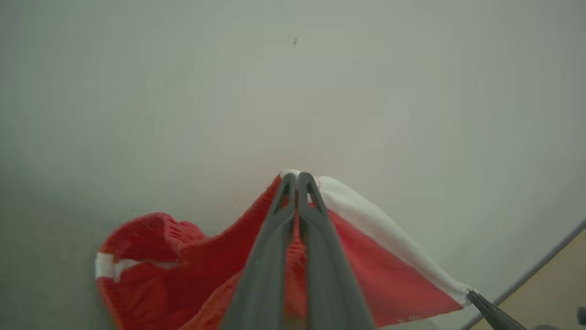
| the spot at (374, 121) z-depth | 39.5 centimeters |
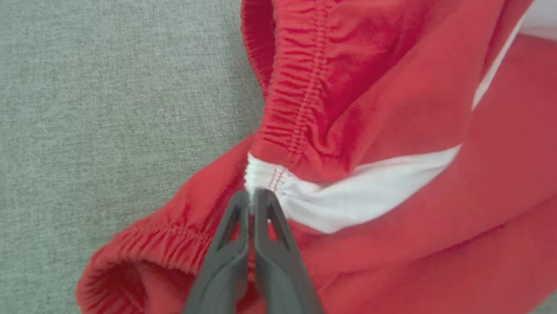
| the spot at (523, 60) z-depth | 16.5 centimeters |
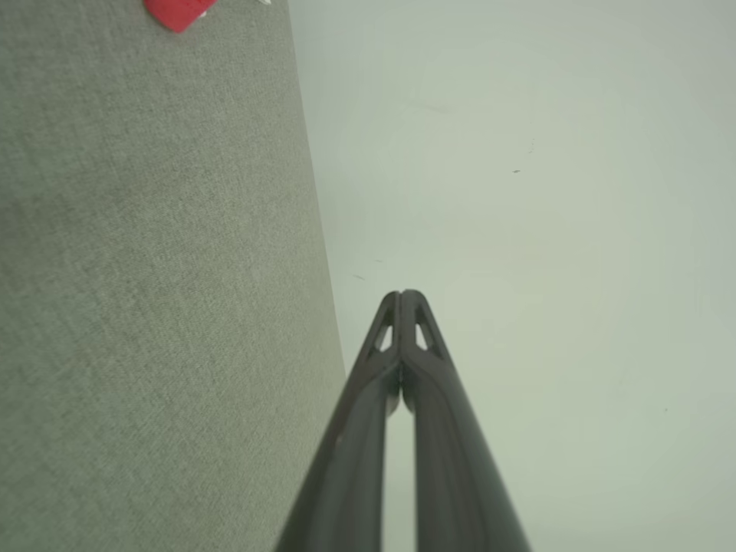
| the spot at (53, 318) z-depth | 13.7 centimeters |
